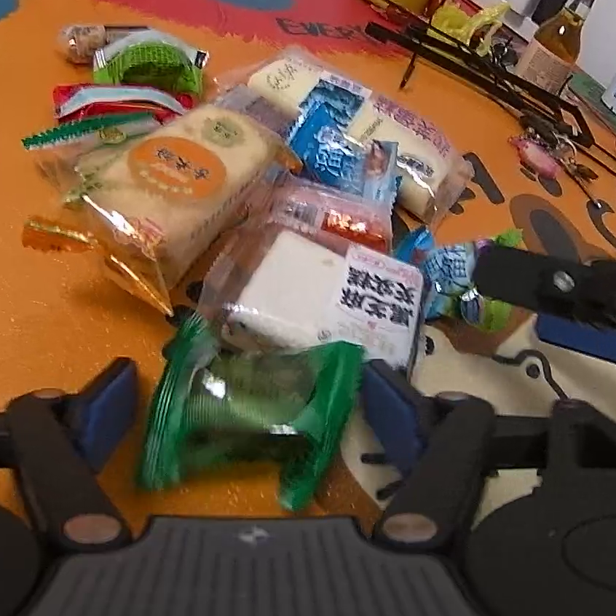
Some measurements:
Coming at the brown bottle located at (546, 64) from the side opposite the green packet located at (218, 409): is that the right or left in the camera image?
Answer: Right.
To make space for a caption beside the brown bottle located at (546, 64), away from the green packet located at (218, 409), should the image be padded on the right or left edge?
Answer: Right.
